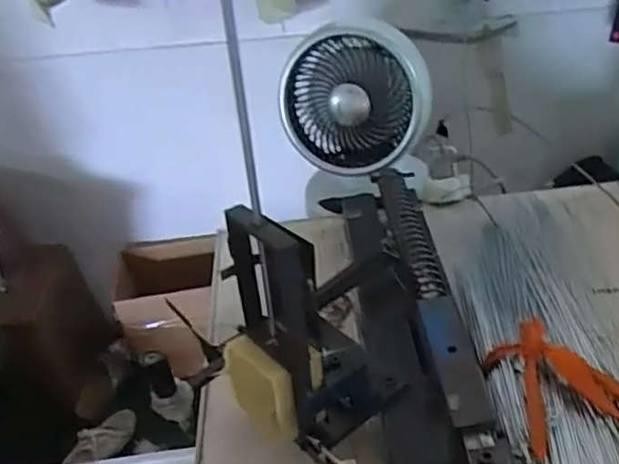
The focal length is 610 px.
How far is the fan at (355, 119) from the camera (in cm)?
94.1
